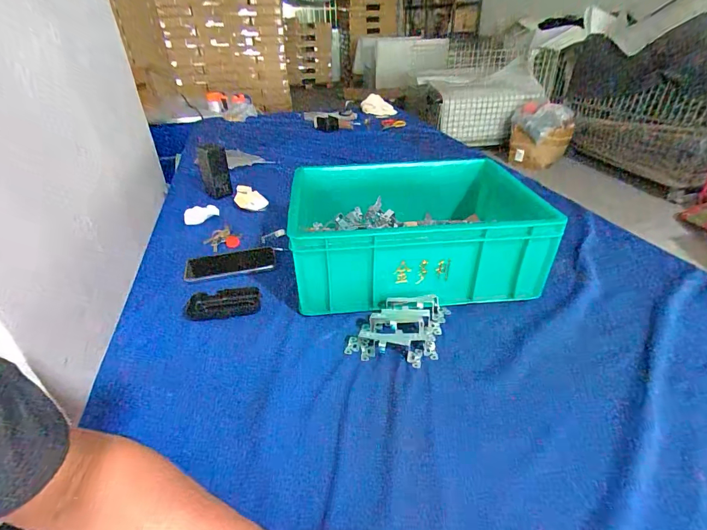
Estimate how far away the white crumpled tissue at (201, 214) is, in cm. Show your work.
Edges: (183, 217), (219, 212)
Physical size ≈ 8.6 cm
Size in the image = √((219 − 183)² + (217 − 212)²) = 36 px
Focal length ≈ 370 px
Depth = focal length × physical size ÷ size in the image = 370 × 8.6 ÷ 36 = 88.4 cm
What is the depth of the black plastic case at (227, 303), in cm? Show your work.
Edges: (184, 309), (260, 299)
Physical size ≈ 12.5 cm
Size in the image = √((260 − 184)² + (309 − 299)²) = 77 px
Depth = focal length × physical size ÷ size in the image = 370 × 12.5 ÷ 77 = 60.1 cm
